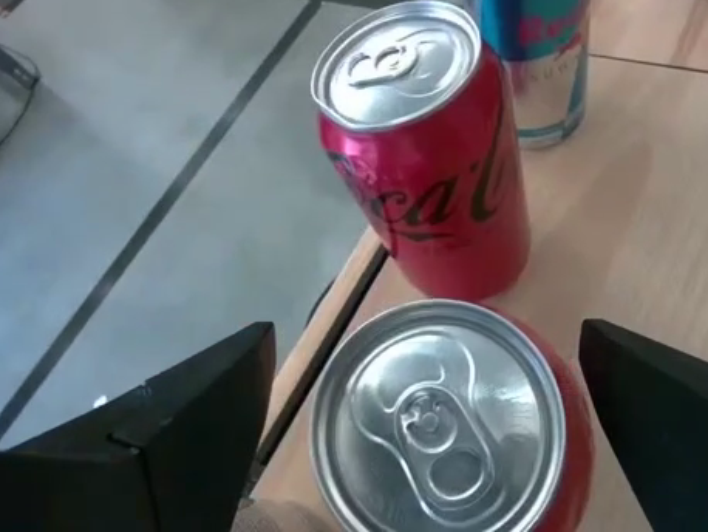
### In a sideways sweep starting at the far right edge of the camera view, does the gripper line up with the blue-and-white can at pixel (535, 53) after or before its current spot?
Before.

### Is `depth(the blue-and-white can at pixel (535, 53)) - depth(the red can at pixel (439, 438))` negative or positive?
Positive.

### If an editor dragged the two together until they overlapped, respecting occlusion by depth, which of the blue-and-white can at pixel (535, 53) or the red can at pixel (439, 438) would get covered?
The blue-and-white can.

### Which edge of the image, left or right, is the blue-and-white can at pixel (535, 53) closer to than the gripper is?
Right.

